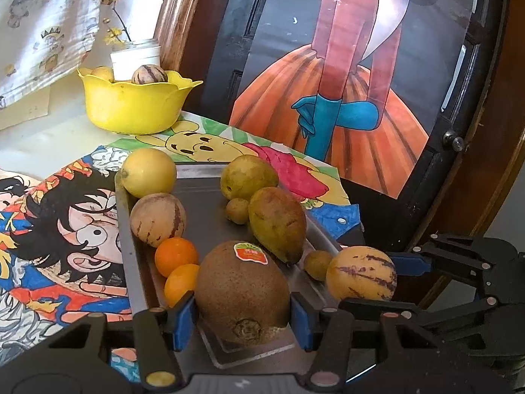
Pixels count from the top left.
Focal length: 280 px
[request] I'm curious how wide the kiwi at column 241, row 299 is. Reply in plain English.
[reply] Probably around 46 millimetres.
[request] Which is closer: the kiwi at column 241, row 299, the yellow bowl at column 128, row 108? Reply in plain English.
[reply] It's the kiwi.
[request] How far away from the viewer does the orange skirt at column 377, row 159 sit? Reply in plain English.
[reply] Approximately 765 millimetres.
